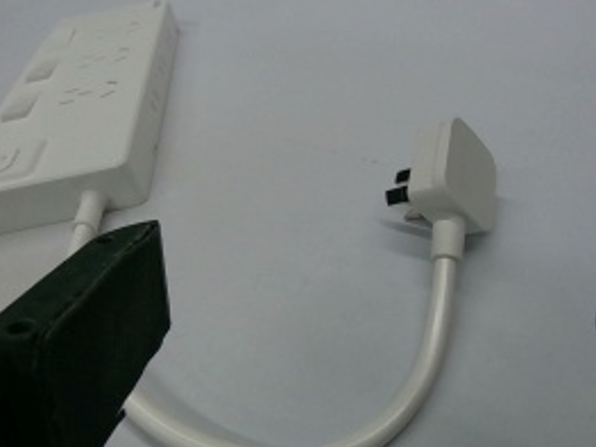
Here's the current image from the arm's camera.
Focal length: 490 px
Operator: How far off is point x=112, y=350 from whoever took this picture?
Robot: 76 millimeters
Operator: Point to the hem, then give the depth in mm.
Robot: not visible
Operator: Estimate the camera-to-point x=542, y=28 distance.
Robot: 296 millimeters
